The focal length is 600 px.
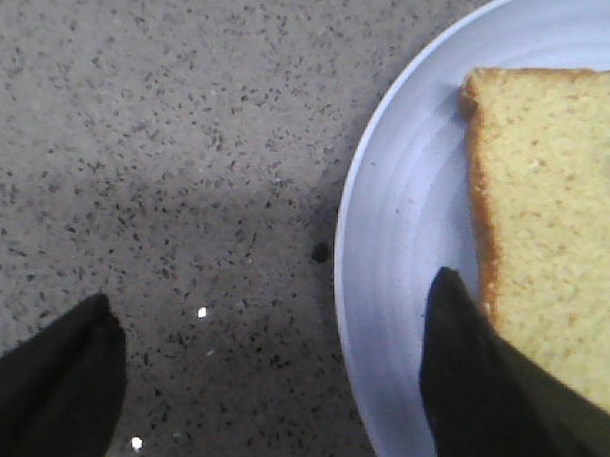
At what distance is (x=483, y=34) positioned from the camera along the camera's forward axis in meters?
0.213

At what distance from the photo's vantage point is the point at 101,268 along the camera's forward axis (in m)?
0.204

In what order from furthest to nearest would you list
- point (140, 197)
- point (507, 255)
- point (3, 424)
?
1. point (140, 197)
2. point (507, 255)
3. point (3, 424)

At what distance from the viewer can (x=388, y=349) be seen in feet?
0.641

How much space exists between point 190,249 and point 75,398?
0.121 metres

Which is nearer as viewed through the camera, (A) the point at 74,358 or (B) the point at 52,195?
(A) the point at 74,358

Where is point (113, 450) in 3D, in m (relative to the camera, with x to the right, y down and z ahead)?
(-0.060, 0.069, 0.190)

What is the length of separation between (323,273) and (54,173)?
0.102 metres

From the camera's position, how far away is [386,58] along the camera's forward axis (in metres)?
0.236

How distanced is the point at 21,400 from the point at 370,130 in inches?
5.53

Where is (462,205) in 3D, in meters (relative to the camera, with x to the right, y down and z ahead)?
(0.057, -0.008, 0.219)

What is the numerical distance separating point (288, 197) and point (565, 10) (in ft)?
0.404

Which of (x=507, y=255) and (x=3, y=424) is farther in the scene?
(x=507, y=255)

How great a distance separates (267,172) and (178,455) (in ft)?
0.327

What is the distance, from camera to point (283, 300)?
20.8 centimetres

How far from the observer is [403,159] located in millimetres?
215

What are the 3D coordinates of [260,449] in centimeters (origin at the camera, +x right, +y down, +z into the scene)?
(-1.4, 7.1, 19.6)

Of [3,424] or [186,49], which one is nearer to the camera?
[3,424]

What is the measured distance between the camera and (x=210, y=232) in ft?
0.692

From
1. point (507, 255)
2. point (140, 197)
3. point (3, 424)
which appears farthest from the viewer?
point (140, 197)

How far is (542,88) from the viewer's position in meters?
0.200

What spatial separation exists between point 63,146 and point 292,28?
9.8cm

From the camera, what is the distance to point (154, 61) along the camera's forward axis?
8.85 inches
